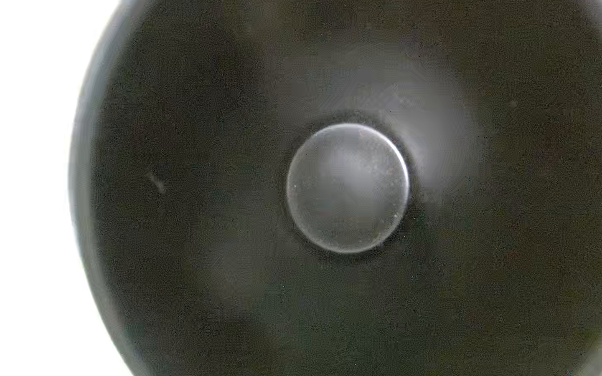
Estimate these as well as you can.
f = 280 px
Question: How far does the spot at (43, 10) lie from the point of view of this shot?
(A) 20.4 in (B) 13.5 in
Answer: B

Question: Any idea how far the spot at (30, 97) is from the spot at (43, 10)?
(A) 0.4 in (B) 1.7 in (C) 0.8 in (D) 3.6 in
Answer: D

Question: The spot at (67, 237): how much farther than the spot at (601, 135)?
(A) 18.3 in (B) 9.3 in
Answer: B

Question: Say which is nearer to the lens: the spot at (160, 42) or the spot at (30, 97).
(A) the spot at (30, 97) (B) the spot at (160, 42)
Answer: B

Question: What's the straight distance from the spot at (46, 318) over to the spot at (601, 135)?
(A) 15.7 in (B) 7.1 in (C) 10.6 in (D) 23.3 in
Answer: A

